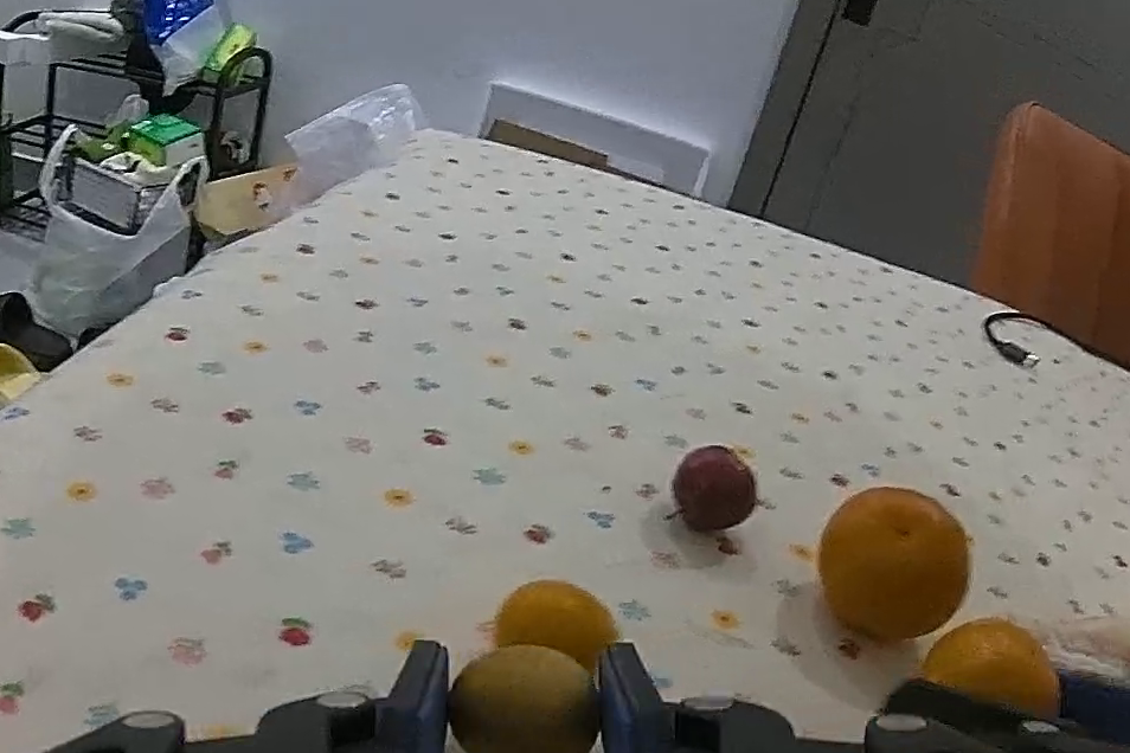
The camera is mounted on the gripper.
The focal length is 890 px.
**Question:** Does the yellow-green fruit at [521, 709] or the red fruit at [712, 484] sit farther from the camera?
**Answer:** the red fruit

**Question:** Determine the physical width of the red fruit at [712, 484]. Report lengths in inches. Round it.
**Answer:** 1 inch

